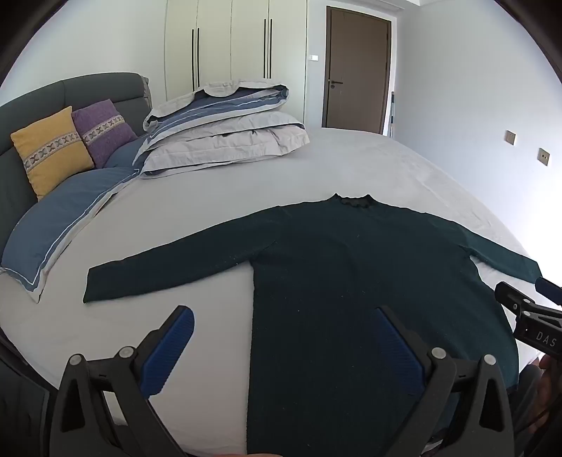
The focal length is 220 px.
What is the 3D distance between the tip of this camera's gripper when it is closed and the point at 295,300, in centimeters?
19.3

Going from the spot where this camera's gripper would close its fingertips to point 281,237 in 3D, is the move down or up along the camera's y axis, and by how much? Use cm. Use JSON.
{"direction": "up", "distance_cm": 4.5}

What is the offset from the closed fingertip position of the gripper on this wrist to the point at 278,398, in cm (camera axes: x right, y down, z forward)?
(-0.3, 14.8, 7.7)

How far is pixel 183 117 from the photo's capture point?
762 millimetres

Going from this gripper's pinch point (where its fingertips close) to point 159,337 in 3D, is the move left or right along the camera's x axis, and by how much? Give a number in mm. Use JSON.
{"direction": "left", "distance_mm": 50}

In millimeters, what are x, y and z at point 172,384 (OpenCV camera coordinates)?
(-141, 184, 212)

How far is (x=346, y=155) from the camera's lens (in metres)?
0.884

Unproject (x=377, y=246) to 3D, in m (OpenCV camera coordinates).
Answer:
(0.198, 0.008, 0.408)

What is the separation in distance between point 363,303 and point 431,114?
231.1 centimetres

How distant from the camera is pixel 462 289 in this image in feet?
1.016

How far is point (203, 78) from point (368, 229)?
2610 mm

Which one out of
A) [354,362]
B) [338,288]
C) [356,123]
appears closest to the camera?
[354,362]

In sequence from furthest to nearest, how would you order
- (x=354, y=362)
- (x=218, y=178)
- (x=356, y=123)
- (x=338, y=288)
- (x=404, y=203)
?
(x=356, y=123), (x=218, y=178), (x=404, y=203), (x=338, y=288), (x=354, y=362)

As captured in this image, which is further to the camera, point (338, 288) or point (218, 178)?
point (218, 178)

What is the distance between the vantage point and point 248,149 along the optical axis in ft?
2.563

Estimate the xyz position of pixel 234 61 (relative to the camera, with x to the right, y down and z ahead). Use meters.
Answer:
(-0.514, -2.042, 1.758)

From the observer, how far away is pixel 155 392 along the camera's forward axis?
0.191 feet

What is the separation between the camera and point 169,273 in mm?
351

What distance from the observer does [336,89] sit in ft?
7.428

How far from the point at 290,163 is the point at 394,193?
1.312 ft

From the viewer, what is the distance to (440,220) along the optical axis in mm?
486

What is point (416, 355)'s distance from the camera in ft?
0.210

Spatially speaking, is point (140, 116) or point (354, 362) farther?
point (140, 116)

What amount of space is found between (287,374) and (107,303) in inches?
13.48

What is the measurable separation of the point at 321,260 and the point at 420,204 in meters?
0.437

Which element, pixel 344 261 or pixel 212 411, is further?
pixel 344 261

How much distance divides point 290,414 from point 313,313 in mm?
148
